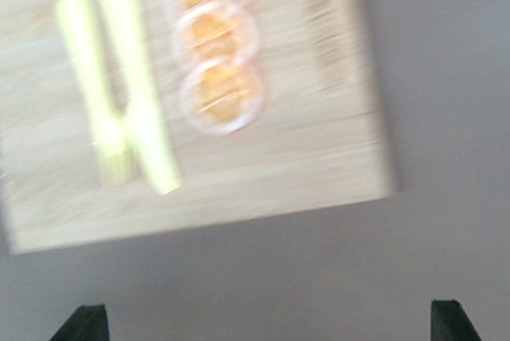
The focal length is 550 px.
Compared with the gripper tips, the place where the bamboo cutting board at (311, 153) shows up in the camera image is higher.
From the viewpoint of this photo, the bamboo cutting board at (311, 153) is 16 inches away.
